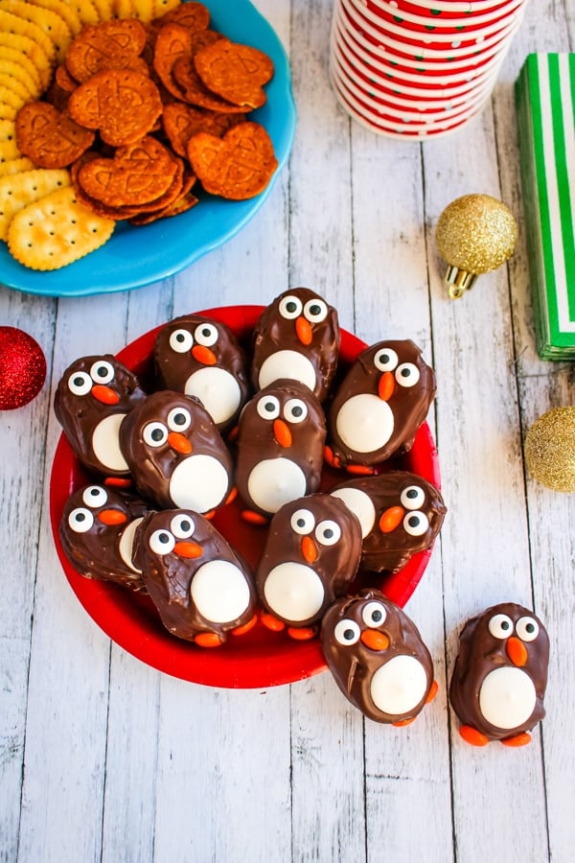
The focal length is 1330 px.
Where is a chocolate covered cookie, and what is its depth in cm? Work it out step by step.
Position in the image: (499, 675)
Endpoints: (488, 742), (511, 602)
Size in pixels = sqrt((511 - 488)^2 + (742 - 602)^2) = 142 px
Real size ≈ 6.4 cm
Distance from the camera = focal length * real size / size in pixels = 1330 * 6.4 / 142 = 59.9 cm
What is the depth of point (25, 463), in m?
0.665
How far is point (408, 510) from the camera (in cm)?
57.7
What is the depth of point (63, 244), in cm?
64.8
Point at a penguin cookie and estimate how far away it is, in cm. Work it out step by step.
Position in the image: (306, 562)
Endpoints: (279, 629), (331, 497)
Size in pixels = sqrt((331 - 279)^2 + (629 - 497)^2) = 142 px
Real size ≈ 6.0 cm
Distance from the camera = focal length * real size / size in pixels = 1330 * 6.0 / 142 = 56.2 cm
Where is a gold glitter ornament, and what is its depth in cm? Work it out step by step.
Position in the image: (474, 239)
Endpoints: (450, 296), (492, 198)
Size in pixels = sqrt((492 - 450)^2 + (296 - 198)^2) = 107 px
Real size ≈ 5.2 cm
Distance from the camera = focal length * real size / size in pixels = 1330 * 5.2 / 107 = 64.6 cm
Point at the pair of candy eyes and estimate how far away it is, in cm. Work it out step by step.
Position in the image: (354, 629)
Endpoints: (335, 640), (384, 607)
Size in pixels = sqrt((384 - 335)^2 + (640 - 607)^2) = 59 px
Real size ≈ 2.5 cm
Distance from the camera = focal length * real size / size in pixels = 1330 * 2.5 / 59 = 56.4 cm
